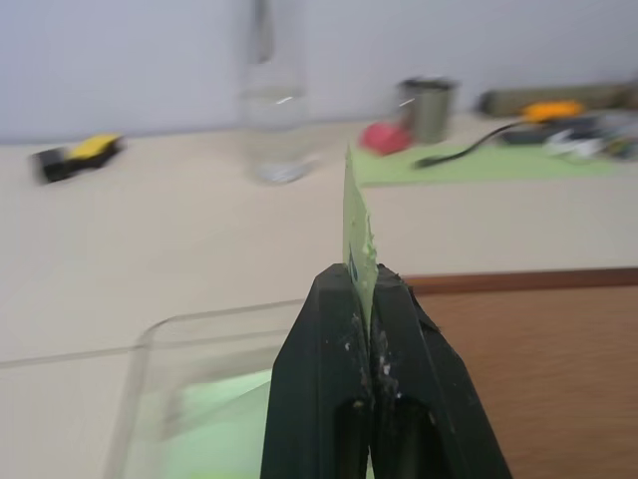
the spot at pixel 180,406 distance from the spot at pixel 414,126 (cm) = 44
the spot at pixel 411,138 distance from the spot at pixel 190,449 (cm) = 45
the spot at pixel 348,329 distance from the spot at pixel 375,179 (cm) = 39
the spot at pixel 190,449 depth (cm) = 20
